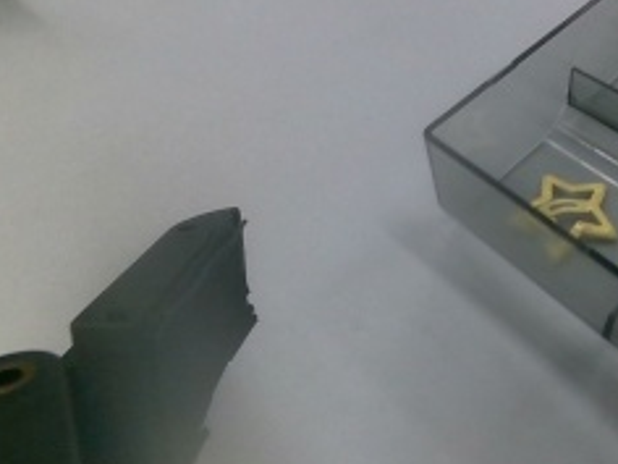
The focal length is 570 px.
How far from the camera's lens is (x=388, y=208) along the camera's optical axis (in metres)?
0.188

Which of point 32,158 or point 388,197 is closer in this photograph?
point 388,197

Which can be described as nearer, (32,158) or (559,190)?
(559,190)

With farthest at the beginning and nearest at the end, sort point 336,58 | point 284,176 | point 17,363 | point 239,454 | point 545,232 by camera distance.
point 336,58
point 284,176
point 239,454
point 545,232
point 17,363

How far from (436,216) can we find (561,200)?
0.040 meters

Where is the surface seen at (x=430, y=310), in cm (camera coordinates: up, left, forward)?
(-2.3, -3.6, 16.4)

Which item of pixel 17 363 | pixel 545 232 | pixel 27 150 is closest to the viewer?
pixel 17 363

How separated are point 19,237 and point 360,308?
0.137 m

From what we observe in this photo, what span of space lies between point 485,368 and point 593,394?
28mm

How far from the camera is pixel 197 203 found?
21.4cm

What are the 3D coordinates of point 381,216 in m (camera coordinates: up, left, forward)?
(0.005, -0.024, 0.187)

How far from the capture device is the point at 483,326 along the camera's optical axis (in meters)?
0.156

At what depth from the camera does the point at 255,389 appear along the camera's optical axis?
6.60 inches

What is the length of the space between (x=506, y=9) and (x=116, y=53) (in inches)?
7.14

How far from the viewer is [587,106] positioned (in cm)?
17.3

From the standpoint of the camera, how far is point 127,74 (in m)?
0.270

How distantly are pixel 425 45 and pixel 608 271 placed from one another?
0.146 metres

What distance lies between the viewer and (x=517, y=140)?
17.2 centimetres

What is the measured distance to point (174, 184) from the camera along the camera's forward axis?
0.730 ft

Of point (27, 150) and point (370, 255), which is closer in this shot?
point (370, 255)

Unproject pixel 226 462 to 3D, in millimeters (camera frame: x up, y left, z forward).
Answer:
(-61, 21, 159)

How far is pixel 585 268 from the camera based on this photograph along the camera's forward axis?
11.7cm

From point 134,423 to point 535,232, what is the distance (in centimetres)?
9.4
